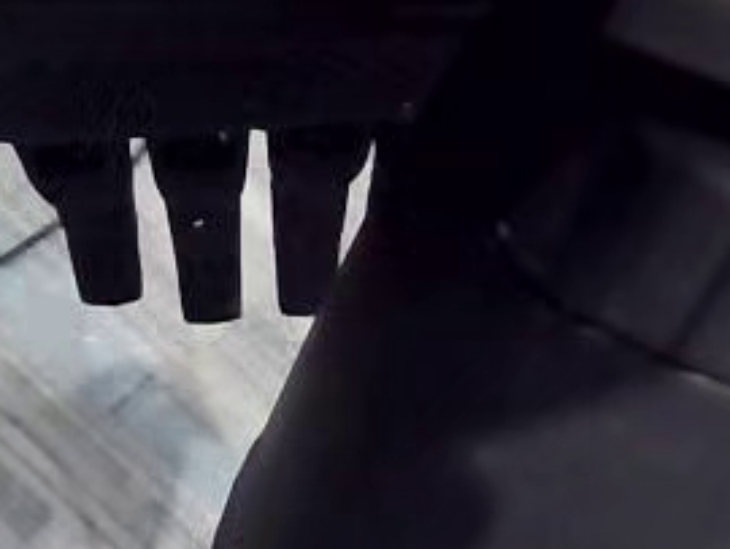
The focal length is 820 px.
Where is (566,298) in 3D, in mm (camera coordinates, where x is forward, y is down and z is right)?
(50, 2, 12)

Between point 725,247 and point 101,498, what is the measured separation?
2.018ft

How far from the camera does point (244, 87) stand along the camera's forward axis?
0.074m

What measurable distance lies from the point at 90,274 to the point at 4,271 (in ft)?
1.758

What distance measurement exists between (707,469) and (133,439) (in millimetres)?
615

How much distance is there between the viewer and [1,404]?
1.945ft

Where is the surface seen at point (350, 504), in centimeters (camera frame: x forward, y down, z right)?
(6.0, 1.7, -0.1)

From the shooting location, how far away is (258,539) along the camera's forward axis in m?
0.068

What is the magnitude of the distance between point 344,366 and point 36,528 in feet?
1.935

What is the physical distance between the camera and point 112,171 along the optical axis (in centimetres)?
12.4

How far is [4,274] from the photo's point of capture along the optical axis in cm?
63.2

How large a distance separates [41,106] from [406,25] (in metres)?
0.036

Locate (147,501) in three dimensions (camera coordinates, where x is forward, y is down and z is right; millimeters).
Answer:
(612, 177, -169)

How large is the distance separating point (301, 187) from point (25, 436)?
0.545 metres

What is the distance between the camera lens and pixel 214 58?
69 mm

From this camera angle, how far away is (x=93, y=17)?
63 millimetres

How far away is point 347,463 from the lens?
0.059 metres

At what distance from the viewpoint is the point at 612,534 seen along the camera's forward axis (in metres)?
0.061
